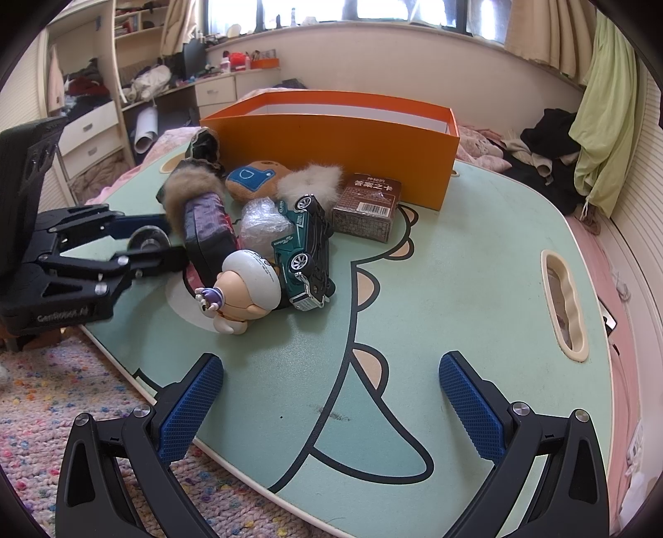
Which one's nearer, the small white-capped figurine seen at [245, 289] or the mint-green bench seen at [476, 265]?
The small white-capped figurine.

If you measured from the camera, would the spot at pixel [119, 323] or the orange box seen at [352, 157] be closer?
The spot at pixel [119, 323].

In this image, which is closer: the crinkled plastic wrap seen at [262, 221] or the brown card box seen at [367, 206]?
The crinkled plastic wrap.

